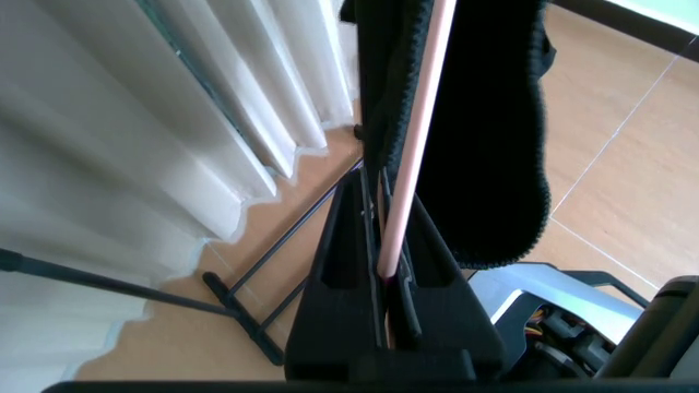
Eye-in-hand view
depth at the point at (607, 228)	1.091 meters
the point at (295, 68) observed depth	1.076 meters
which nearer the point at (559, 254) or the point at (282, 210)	the point at (559, 254)
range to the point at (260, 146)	1.113 meters
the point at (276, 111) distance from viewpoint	1.142 meters
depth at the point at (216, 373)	1.106 meters
